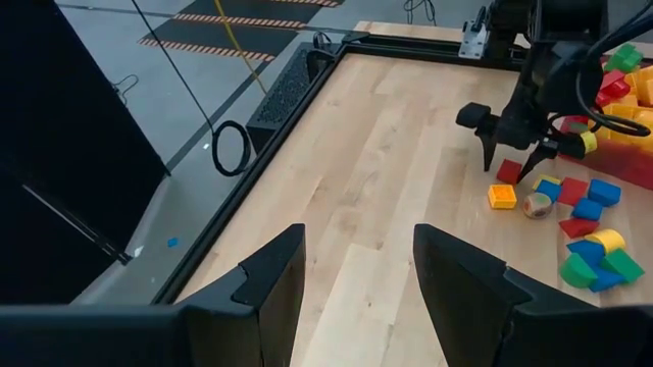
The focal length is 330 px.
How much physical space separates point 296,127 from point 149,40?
304.5cm

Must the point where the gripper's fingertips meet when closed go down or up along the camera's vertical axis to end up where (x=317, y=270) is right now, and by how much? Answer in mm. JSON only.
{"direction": "down", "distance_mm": 103}

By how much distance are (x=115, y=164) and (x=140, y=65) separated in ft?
5.461

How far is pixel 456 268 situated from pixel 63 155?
5.014 feet

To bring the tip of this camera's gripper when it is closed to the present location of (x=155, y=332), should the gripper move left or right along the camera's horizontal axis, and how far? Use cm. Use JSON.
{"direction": "left", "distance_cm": 2.9}

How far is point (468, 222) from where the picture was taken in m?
0.505

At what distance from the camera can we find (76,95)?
126.0 cm

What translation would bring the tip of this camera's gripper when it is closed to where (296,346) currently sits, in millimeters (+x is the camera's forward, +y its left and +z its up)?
(309, 52, -183)

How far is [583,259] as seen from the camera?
44.0 cm

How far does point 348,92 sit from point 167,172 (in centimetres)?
144.9

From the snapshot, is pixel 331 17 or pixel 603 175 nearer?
pixel 603 175

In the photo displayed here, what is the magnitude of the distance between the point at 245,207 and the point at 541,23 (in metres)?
0.501

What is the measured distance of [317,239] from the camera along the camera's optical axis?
51.5cm

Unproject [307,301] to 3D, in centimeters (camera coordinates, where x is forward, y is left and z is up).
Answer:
(45.4, 3.0, -15.7)

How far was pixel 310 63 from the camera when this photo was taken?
84.4 cm

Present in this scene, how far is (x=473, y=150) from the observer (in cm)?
59.8

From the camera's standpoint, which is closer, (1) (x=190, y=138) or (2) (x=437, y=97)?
(2) (x=437, y=97)

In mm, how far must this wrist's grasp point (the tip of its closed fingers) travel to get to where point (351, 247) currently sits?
397

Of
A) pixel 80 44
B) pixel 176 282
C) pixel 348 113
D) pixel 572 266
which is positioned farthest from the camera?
pixel 80 44

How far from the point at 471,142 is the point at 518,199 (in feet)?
0.459

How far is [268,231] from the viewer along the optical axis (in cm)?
53.2

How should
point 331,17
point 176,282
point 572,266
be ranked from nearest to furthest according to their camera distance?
point 572,266, point 176,282, point 331,17

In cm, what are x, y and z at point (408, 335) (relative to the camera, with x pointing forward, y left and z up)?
(41.1, -9.9, -18.6)

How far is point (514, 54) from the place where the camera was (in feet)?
2.450

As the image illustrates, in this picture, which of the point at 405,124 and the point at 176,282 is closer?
the point at 176,282

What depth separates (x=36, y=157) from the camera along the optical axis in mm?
1113

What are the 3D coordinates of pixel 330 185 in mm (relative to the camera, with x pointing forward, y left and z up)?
(581, -1, 3)
